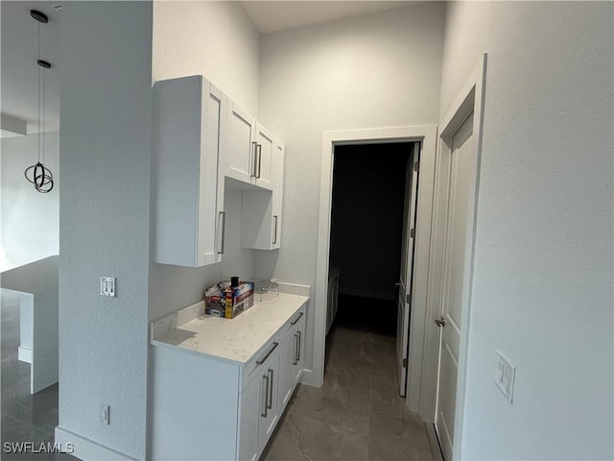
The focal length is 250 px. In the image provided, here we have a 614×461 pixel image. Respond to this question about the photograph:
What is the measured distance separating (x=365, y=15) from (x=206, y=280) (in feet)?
8.36

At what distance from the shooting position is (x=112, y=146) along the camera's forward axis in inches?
58.1

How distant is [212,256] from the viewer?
4.83 ft

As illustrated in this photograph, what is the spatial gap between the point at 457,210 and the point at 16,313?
19.2 feet

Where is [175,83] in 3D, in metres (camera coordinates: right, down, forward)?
(-0.69, -0.77, 1.33)

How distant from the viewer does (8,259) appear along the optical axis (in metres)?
5.33

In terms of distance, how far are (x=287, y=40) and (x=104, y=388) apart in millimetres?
3057

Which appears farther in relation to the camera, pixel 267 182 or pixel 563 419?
pixel 267 182

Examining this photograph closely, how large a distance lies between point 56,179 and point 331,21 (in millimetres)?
5356

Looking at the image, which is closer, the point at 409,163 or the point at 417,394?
the point at 417,394

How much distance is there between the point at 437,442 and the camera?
1781 mm

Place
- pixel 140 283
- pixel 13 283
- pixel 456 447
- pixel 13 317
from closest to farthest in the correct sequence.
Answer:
1. pixel 456 447
2. pixel 140 283
3. pixel 13 283
4. pixel 13 317

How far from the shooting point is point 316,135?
231 cm

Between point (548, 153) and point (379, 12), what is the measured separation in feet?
7.19

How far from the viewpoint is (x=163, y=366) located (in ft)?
4.73

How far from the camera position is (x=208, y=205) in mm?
1392

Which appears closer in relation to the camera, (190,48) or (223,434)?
(223,434)

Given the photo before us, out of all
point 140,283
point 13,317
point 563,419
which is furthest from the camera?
point 13,317

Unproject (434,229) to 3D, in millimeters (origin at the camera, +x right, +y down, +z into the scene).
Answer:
(987, -11, 1973)

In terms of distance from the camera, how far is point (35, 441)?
5.55 ft

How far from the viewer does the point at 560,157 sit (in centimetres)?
62

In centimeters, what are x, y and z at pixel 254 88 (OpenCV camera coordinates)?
(-50, -135, 242)

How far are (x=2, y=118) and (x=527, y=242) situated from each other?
654 centimetres
